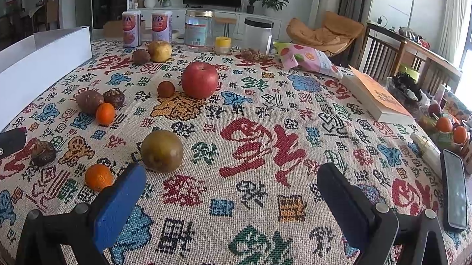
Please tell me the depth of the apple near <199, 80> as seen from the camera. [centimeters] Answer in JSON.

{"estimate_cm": 32.6}

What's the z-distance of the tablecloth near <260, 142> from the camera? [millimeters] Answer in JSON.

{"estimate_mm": 273}

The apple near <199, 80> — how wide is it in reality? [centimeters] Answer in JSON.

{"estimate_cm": 6.3}

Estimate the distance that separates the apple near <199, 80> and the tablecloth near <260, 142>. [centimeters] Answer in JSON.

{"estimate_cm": 14.0}

